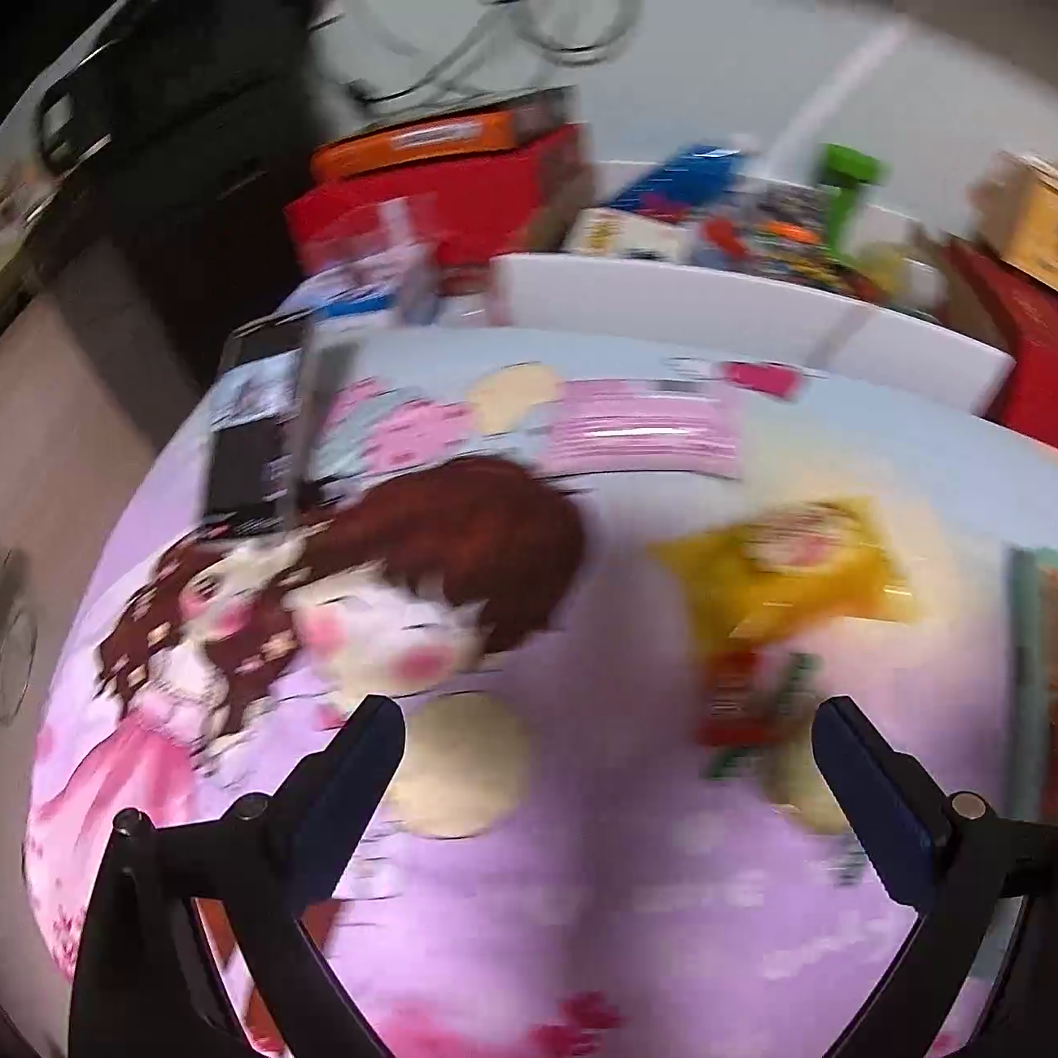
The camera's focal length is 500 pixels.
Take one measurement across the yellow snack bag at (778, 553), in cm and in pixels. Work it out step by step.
True span ~ 5.2 cm
Opposite edges: (770, 509), (793, 633)
Span in the image = sqrt((793 - 770)**2 + (633 - 509)**2) = 126 px
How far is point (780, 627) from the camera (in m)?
0.192
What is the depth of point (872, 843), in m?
0.073
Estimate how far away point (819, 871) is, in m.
0.160
